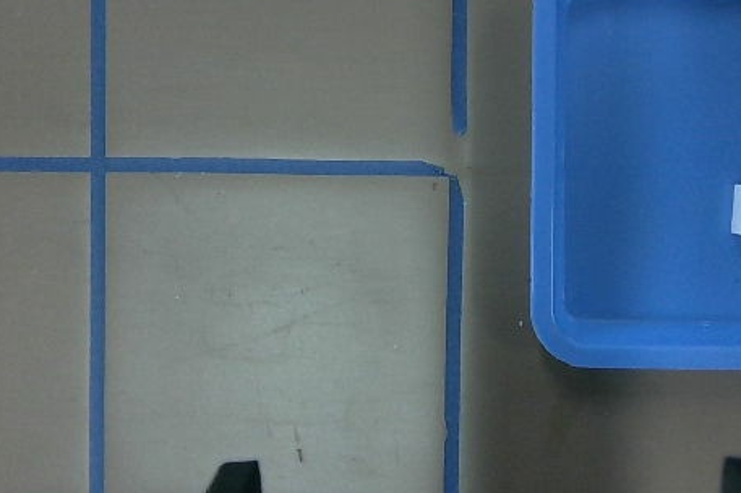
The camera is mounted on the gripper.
would 20 centimetres of forward travel leave the gripper short of the blue tray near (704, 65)
yes
Tell me the sideways distance I'd have to cover to line up with the blue tray. A rough figure will do. Spell it out.
right: sixteen centimetres
vertical distance from gripper axis to the blue tray (end-effector frame)? A rough figure will do. Spell it out.
up: eleven centimetres
